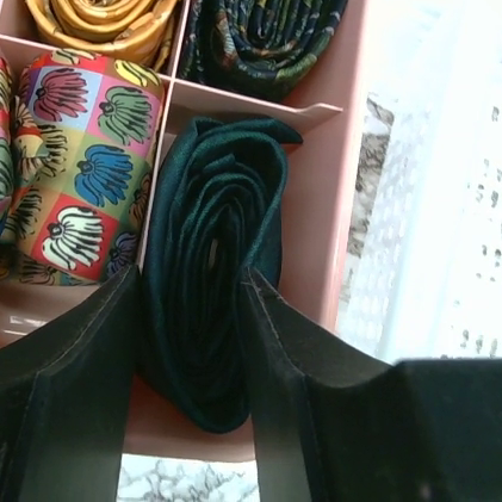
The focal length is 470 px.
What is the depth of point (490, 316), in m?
0.260
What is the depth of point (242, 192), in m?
0.161
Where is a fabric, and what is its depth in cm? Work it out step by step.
Pixel: (214, 222)
Edges: (187, 415), (235, 121)
Size in pixels = sqrt((235 - 187)^2 + (415 - 121)^2) = 298 px
Real size: about 9.8 cm
Distance = focal length * real size / size in pixels = 470 * 9.8 / 298 = 15.5 cm
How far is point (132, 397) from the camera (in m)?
0.144
